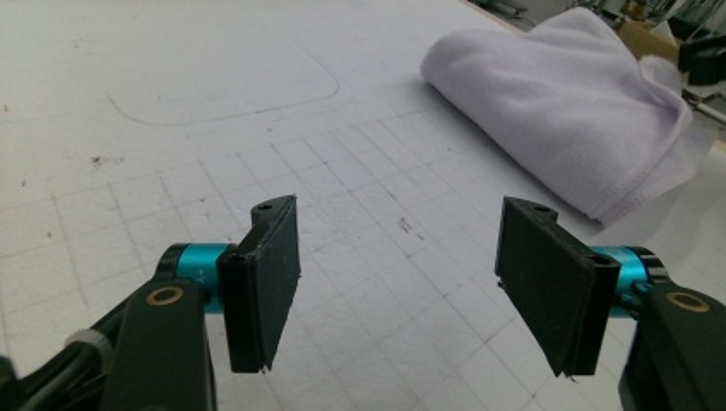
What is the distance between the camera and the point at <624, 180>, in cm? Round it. 21
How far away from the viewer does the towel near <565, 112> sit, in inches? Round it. 9
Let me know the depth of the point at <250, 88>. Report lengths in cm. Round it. 24
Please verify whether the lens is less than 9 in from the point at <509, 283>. Yes
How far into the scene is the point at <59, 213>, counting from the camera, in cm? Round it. 14
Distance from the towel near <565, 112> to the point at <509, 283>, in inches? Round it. 7
